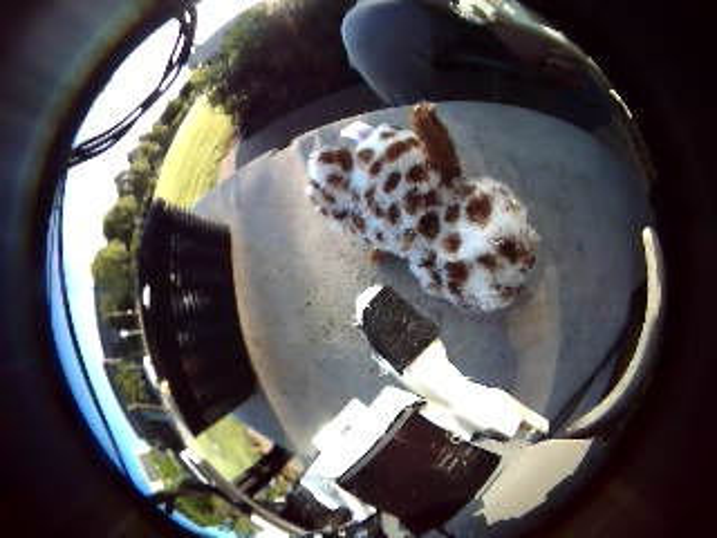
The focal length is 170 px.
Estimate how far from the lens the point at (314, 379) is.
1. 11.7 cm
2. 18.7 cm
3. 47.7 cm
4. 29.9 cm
2
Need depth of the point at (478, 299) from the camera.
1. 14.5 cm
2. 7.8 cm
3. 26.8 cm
2
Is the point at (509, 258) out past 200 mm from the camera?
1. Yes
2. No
2
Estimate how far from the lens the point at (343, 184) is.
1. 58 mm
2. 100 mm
2
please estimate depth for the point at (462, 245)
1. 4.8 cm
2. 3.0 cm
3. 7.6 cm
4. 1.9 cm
3
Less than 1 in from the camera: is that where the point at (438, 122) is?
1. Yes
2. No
2
